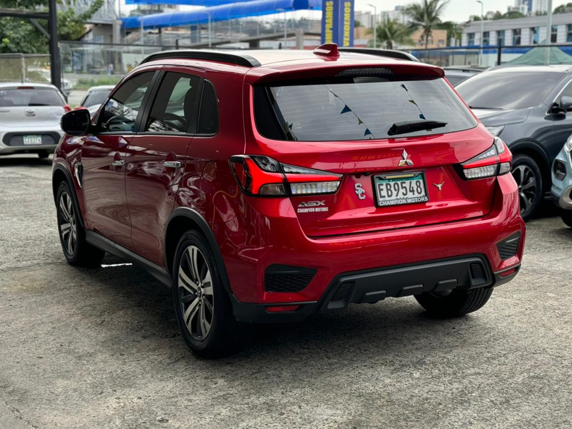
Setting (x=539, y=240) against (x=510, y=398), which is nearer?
(x=510, y=398)

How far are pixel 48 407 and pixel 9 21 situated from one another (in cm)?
3172

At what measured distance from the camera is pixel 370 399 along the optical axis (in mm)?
3941

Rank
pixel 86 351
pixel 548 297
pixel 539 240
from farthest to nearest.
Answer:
pixel 539 240, pixel 548 297, pixel 86 351

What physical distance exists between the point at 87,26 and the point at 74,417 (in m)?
75.1

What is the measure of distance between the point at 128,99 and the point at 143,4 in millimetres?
68606

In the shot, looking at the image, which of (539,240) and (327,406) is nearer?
(327,406)

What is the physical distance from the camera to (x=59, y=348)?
4791 millimetres

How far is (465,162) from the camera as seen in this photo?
4.41 metres

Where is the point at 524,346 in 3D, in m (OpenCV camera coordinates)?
(1.41, 0.78, 4.71)

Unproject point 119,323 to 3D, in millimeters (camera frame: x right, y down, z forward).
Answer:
(-1100, 718, 5300)

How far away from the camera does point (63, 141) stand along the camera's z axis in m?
6.76

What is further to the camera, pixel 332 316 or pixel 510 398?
pixel 332 316

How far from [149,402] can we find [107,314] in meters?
1.64

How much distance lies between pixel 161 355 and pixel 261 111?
155 centimetres

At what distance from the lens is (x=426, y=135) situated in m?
4.36

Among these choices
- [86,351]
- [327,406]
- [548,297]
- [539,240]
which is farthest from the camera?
[539,240]

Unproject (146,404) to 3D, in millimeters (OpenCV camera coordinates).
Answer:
(-684, 934, 3927)

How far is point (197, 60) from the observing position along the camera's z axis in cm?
502

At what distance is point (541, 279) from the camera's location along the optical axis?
631 cm

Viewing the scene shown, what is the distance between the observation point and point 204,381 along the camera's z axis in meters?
4.24

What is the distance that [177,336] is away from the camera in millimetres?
5007

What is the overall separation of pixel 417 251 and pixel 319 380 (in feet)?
2.81
